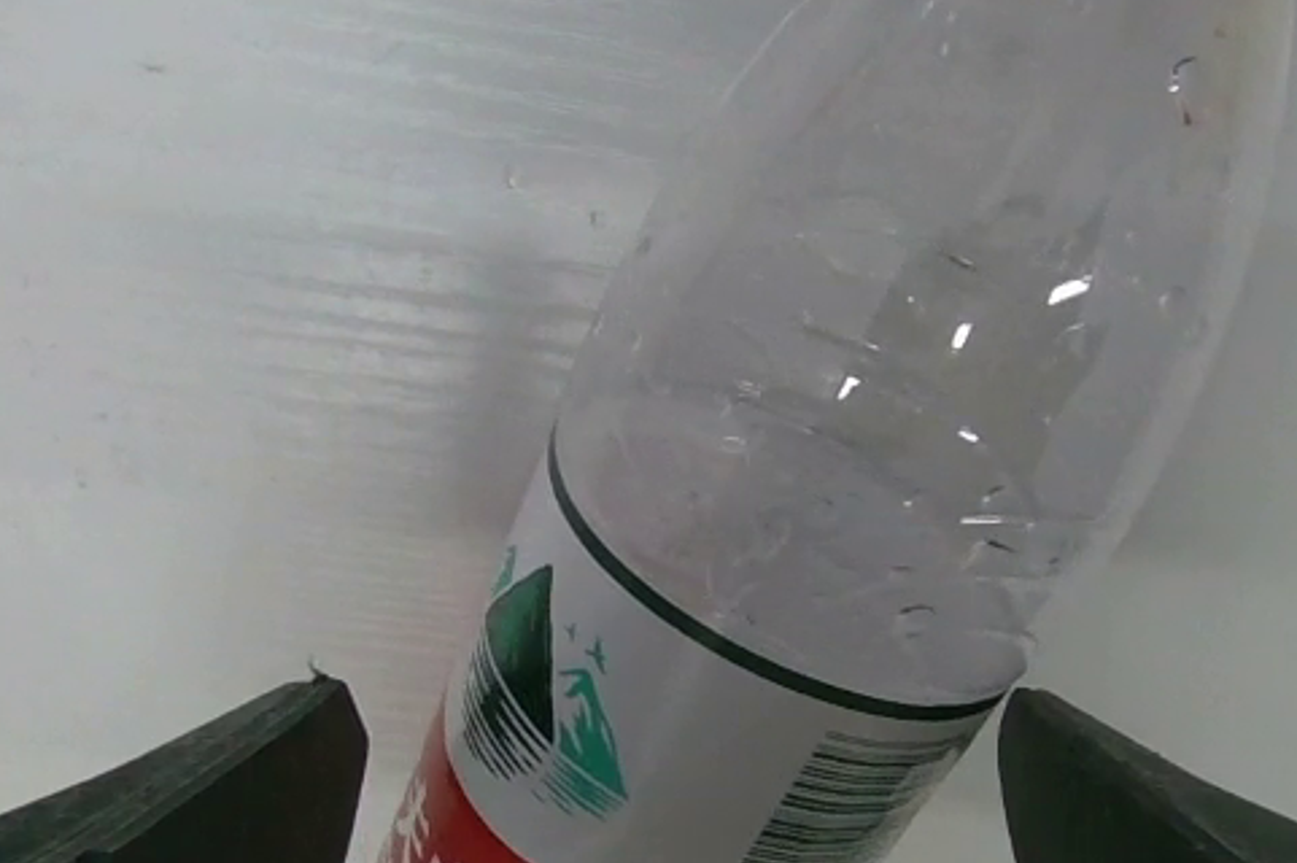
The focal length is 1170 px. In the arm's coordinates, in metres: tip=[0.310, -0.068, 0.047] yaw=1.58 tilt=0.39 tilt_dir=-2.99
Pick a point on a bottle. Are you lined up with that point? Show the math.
Bottle: at (891, 376)
Where the gripper would land: (674, 709)
Offset right in the picture ≈ 0.023 m
Offset up in the picture ≈ 0.047 m
Picture right, in the arm's axes = (cos(yaw), sin(yaw)) = (cos(1.58), sin(1.58)) = (-0.009, 1.000)
Picture up, in the arm's axes = (-sin(yaw), cos(yaw)) = (-1.000, -0.009)
Move = offset right × picture right + offset up × picture up = 0.023 × (-0.009, 1.000) + 0.047 × (-1.000, -0.009) = (-0.047, 0.023) m
Goal = tip + move = (0.310, -0.068) + (-0.047, 0.023) = (0.263, -0.045) m
Distance to move = √((-0.047)² + 0.023²) = 0.052 m
Lined up (within 0.02 m)? 0.052 ≥ 0.02, so no
